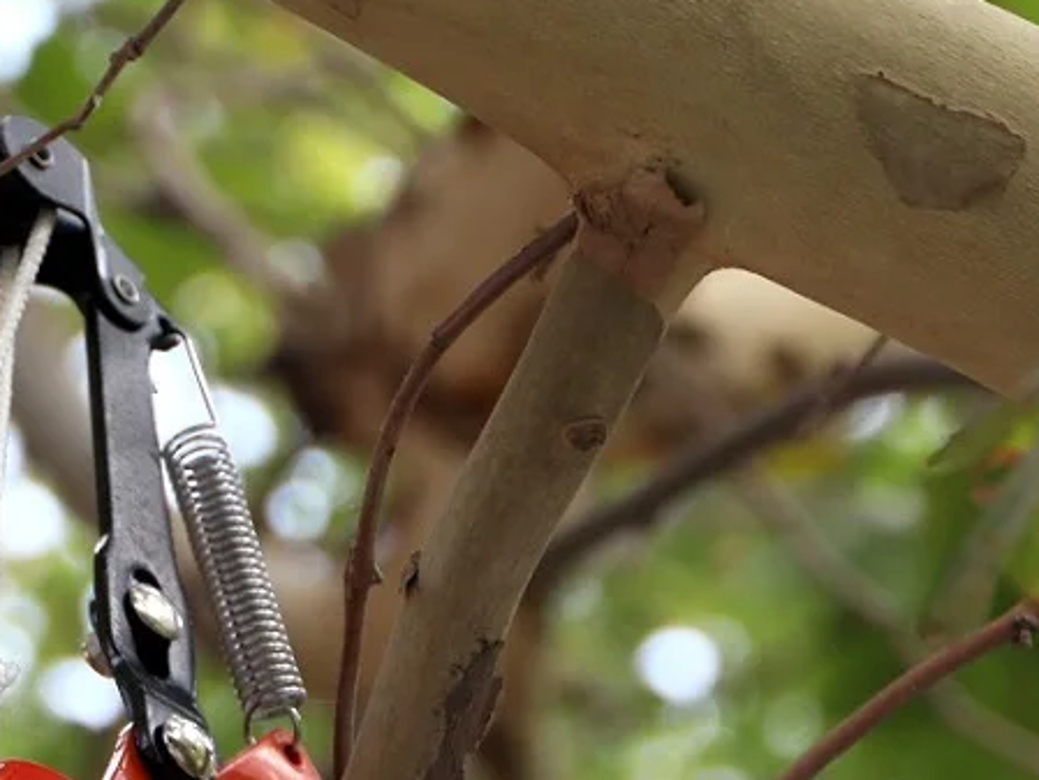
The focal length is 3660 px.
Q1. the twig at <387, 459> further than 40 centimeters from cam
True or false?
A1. True

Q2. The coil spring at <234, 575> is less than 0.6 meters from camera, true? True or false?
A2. False

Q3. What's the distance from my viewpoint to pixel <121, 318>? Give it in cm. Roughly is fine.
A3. About 103 centimeters.

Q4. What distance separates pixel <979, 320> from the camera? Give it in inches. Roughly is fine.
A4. I'd estimate 34 inches.

